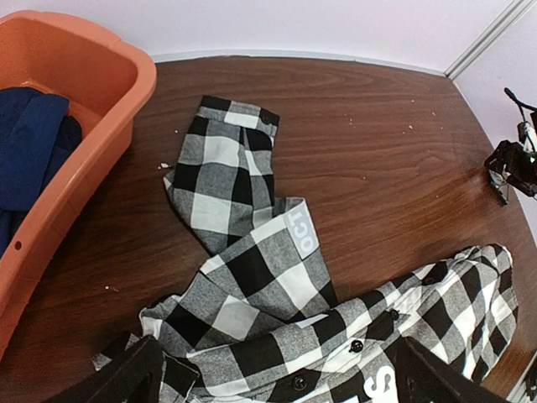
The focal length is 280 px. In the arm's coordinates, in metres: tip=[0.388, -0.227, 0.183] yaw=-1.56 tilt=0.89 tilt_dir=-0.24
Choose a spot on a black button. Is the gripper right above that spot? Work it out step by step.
Black button: pixel (299, 382)
Where the gripper would land: (230, 342)
Offset right in the image ≈ 0.059 m
Offset up in the image ≈ -0.036 m
Image right, in the arm's axes = (cos(yaw), sin(yaw)) = (cos(-1.56), sin(-1.56)) = (0.011, -1.000)
Image up, in the arm's axes = (-sin(yaw), cos(yaw)) = (1.000, 0.011)
Move = offset right · image right + offset up · image up = 0.059 · (0.011, -1.000) + (-0.036) · (1.000, 0.011) = (-0.035, -0.059) m
Goal = tip + move = (0.388, -0.227) + (-0.035, -0.059) = (0.353, -0.286) m
Distance to move = √((-0.035)² + (-0.059)²) = 0.069 m
Lined up (within 0.02 m)? 0.069 ≥ 0.02, so no
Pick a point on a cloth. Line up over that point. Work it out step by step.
Cloth: pixel (258, 306)
Where the gripper would land: (230, 342)
Offset right in the image ≈ 0.028 m
Offset up in the image ≈ 0.033 m
Image right, in the arm's axes = (cos(yaw), sin(yaw)) = (cos(-1.56), sin(-1.56)) = (0.011, -1.000)
Image up, in the arm's axes = (-sin(yaw), cos(yaw)) = (1.000, 0.011)
Move = offset right · image right + offset up · image up = 0.028 · (0.011, -1.000) + 0.033 · (1.000, 0.011) = (0.033, -0.028) m
Goal = tip + move = (0.388, -0.227) + (0.033, -0.028) = (0.421, -0.255) m
Distance to move = √(0.033² + (-0.028)²) = 0.043 m
Lined up before the move (within 0.02 m)? 0.043 ≥ 0.02, so no
